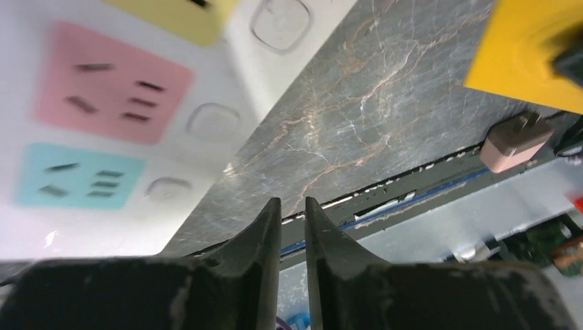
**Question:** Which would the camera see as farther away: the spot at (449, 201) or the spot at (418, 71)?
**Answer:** The spot at (449, 201).

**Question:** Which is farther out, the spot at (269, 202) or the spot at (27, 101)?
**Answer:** The spot at (269, 202).

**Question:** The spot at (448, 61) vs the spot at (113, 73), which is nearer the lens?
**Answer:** The spot at (113, 73).

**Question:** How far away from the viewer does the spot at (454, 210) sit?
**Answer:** 40.6 cm.

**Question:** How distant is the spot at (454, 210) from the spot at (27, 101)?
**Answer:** 44.4 cm.

